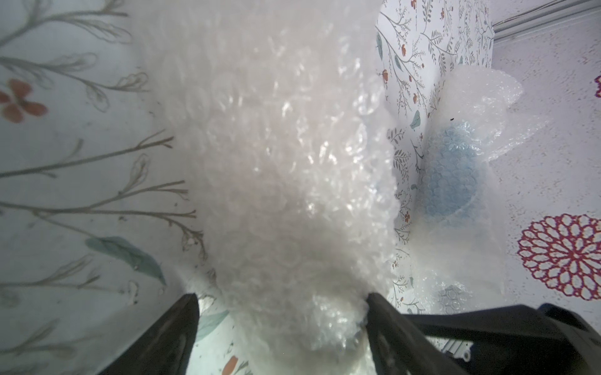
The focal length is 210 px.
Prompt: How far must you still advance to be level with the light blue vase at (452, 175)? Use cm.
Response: 17.0 centimetres

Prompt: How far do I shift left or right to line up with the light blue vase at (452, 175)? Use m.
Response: Right: 0.201 metres

